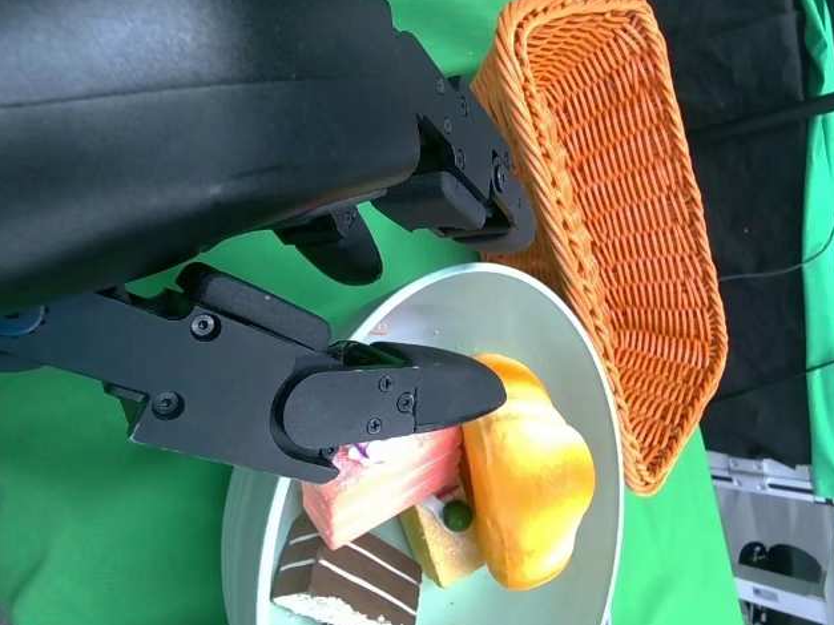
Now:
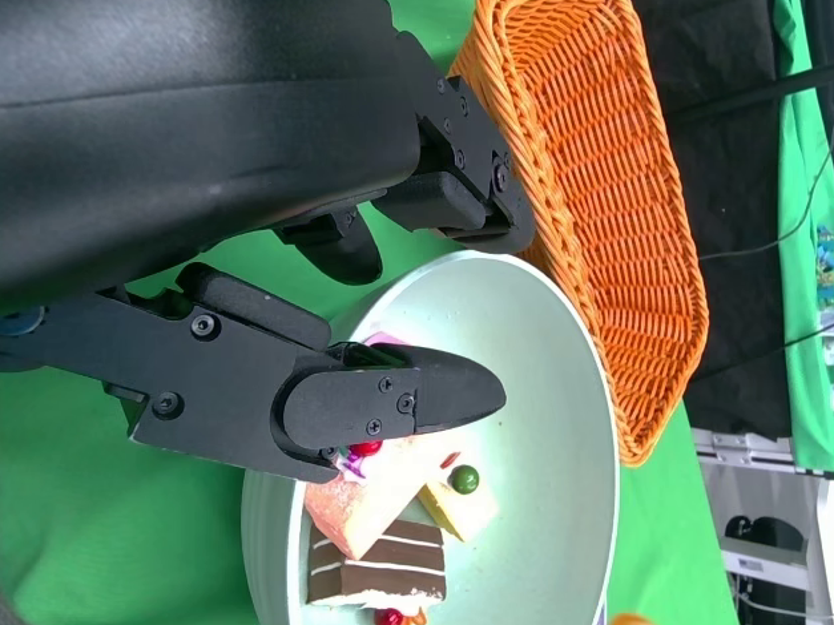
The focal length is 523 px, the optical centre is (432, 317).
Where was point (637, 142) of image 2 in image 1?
[659, 163]
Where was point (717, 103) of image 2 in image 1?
[742, 122]
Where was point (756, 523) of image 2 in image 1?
[771, 550]
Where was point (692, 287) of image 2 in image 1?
[711, 312]
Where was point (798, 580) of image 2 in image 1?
[815, 613]
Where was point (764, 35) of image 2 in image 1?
[792, 55]
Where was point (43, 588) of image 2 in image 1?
[40, 602]
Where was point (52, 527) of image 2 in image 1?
[52, 539]
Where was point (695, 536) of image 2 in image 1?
[707, 565]
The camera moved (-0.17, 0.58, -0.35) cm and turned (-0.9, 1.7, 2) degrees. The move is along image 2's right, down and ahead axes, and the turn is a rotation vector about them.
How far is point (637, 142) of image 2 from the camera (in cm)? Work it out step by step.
In image 1: (659, 163)
Lens distortion: small
Without the rotation = (659, 163) rotated by (0.9, -1.7, -2) degrees = (636, 148)
Shift in y = 148 - 142 = 6 px, too small to triangulate
Depth ≈ 39.6 cm
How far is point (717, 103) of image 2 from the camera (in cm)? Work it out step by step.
In image 1: (742, 122)
Lens distortion: small
Without the rotation = (742, 122) rotated by (0.9, -1.7, -2) degrees = (716, 106)
Shift in y = 106 - 103 = 3 px, too small to triangulate
Depth ≈ 75.6 cm
